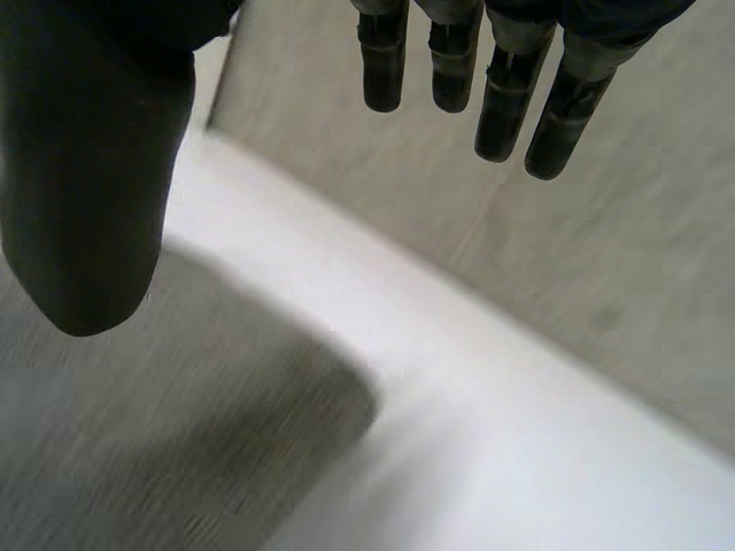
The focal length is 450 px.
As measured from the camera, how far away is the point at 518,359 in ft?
1.69

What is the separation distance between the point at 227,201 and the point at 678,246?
53.0 cm

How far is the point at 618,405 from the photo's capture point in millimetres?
517

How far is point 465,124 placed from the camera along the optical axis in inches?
24.66

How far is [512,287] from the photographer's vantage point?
616 millimetres

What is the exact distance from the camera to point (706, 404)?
1.679ft

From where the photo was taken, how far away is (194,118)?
2.812 ft

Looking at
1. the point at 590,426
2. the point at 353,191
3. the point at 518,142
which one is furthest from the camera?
the point at 353,191

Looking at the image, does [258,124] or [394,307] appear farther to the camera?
[258,124]

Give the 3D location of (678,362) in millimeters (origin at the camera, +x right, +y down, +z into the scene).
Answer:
(367, 106, 523)

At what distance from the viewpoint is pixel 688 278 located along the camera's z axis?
1.669ft

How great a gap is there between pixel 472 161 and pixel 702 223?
0.913ft

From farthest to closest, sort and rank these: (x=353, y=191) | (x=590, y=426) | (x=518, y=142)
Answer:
(x=353, y=191), (x=518, y=142), (x=590, y=426)

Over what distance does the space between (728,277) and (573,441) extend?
262 millimetres

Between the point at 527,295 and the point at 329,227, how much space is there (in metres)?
0.29

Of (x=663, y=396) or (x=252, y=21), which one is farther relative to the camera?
(x=252, y=21)

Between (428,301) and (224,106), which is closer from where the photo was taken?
(428,301)

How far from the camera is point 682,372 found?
522 millimetres

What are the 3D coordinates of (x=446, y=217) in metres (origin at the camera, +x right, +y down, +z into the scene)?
(0.120, -0.079, 0.657)

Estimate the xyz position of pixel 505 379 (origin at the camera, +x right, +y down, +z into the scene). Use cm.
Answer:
(14.7, 11.1, 46.6)

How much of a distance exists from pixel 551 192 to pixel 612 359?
22.3cm

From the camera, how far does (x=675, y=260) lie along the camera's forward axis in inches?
20.21

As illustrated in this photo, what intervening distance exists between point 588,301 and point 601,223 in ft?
0.32
